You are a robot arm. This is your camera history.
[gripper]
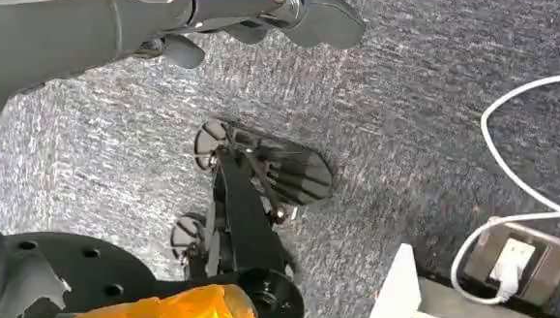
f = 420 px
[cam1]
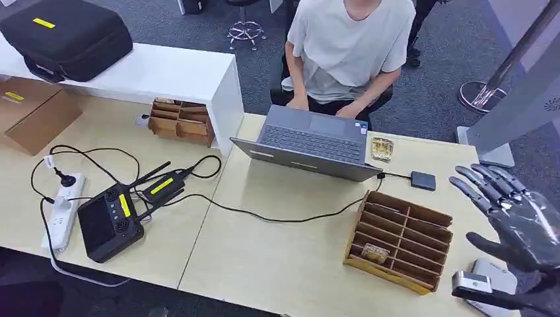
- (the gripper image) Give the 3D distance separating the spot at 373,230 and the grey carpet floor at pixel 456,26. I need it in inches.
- 12.6 inches.
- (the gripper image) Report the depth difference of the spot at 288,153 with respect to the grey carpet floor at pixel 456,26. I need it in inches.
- 3.9 inches.
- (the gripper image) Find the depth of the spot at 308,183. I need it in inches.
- 26.1 inches.
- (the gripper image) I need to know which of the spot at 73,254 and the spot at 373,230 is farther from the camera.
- The spot at 373,230.
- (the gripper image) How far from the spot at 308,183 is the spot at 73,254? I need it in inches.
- 18.6 inches.
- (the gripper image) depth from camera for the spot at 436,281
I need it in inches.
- 25.3 inches.
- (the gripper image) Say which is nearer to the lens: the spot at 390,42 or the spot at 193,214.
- The spot at 390,42.
